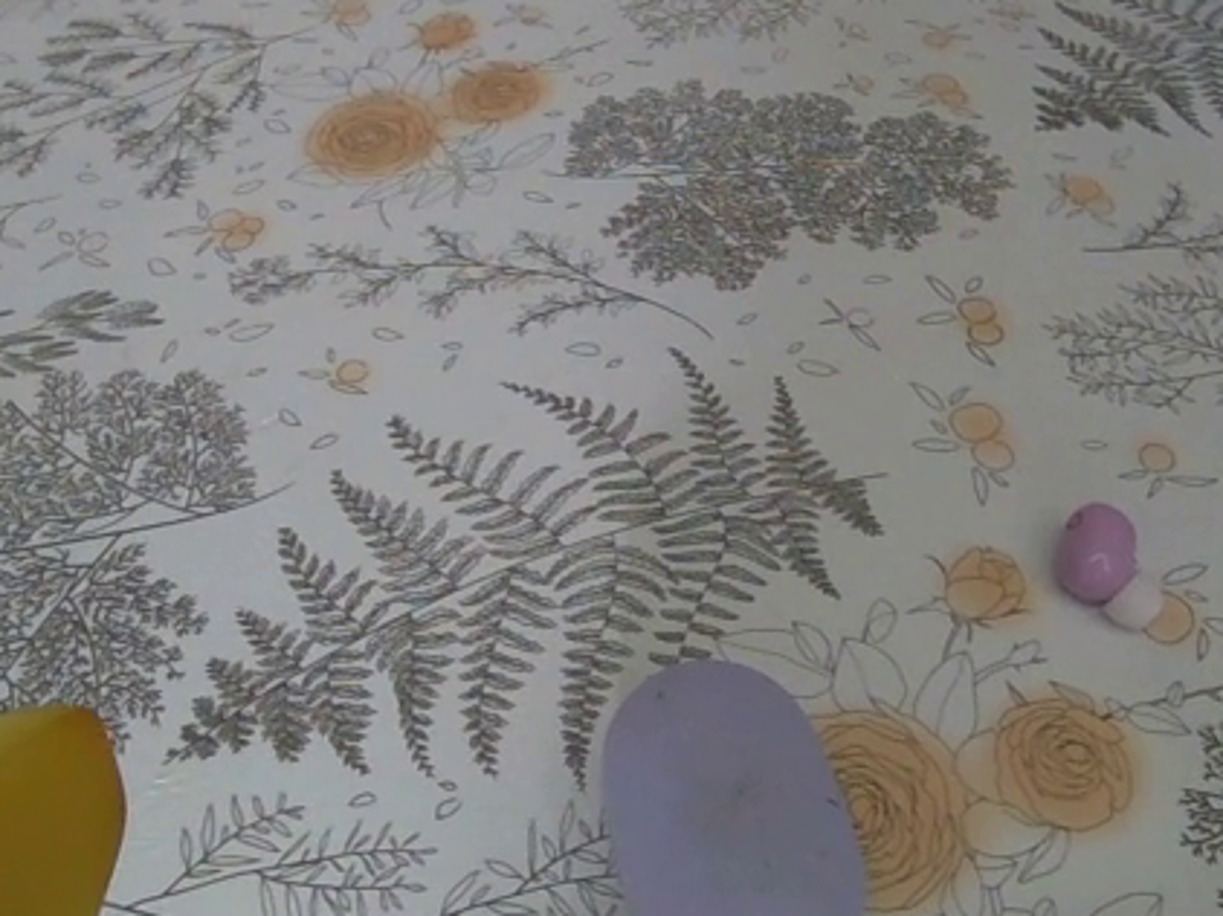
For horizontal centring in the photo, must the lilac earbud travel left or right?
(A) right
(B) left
B
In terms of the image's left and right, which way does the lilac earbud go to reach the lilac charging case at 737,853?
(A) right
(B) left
B
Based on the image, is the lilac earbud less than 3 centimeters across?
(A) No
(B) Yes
B
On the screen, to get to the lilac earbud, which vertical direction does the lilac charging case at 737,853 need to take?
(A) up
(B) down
A
